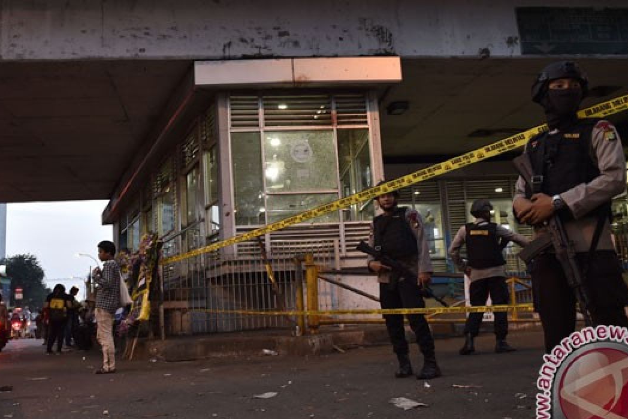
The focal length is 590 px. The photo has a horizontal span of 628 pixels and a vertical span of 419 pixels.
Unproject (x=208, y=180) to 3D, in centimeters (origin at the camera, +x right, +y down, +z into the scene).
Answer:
(-231, -64, 1307)

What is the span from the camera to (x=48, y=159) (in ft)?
57.5

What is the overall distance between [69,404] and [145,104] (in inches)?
368

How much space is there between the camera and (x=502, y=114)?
15.6 meters

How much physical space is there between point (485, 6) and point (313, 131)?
4.12m

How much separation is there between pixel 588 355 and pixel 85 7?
1058 cm

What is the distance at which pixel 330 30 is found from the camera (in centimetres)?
1128

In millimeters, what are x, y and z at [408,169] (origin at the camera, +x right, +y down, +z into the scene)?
(3076, -1299, 19240)

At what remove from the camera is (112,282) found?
7836mm

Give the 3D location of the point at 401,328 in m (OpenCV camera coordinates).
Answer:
(0.81, 1.10, 5.46)

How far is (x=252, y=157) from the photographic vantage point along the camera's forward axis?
11.6 m

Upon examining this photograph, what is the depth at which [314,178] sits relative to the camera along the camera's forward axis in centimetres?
1177

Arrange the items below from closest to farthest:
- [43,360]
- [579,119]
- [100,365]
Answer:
[579,119] < [100,365] < [43,360]

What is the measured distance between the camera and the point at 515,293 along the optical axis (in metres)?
11.0

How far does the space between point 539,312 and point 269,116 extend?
9.17 m

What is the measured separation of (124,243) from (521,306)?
844 inches

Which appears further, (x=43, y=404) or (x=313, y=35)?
(x=313, y=35)

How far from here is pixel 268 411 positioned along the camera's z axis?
4.36m

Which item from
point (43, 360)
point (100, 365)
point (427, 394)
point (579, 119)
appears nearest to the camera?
point (579, 119)

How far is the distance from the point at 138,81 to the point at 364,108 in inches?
180

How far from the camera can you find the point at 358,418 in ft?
12.9

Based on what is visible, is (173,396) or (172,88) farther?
(172,88)
